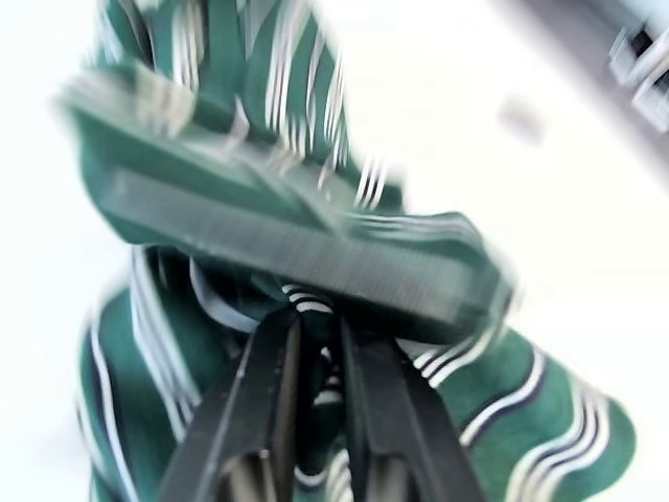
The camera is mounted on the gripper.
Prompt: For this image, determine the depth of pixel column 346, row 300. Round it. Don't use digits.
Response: eight centimetres

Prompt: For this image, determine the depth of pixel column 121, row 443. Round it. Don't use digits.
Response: eight centimetres

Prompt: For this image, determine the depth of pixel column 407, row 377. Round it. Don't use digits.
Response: seven centimetres

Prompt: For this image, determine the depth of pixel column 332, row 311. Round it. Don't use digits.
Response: eight centimetres

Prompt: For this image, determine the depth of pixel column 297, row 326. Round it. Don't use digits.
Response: eight centimetres

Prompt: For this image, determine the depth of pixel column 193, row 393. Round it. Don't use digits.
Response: eight centimetres

